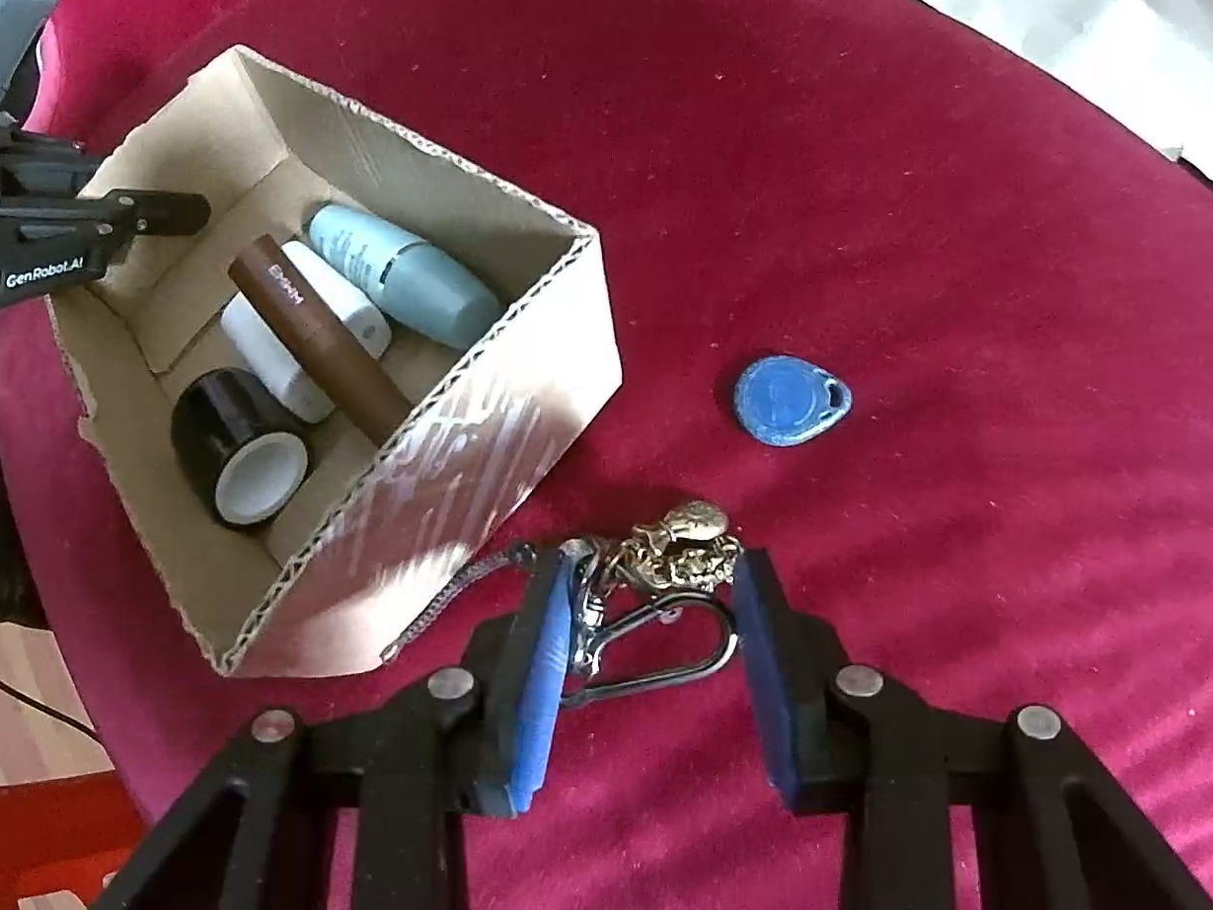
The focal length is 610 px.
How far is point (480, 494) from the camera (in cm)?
13.8
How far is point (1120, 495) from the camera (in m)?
0.152
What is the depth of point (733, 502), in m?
0.163
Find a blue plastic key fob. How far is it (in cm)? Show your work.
Location: (789, 403)
Opposite edges: (737, 378), (833, 426)
Size in the image = √((833 − 737)² + (426 − 378)²) = 107 px
Real size ≈ 3.1 cm
Depth = focal length × real size ÷ size in the image = 610 × 3.1 ÷ 107 = 17.7 cm
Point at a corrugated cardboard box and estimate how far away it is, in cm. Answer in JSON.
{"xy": [468, 445], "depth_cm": 12.1}
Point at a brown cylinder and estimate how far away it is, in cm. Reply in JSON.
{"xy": [321, 339], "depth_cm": 14.3}
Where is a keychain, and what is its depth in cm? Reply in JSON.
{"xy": [666, 566], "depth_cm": 14.5}
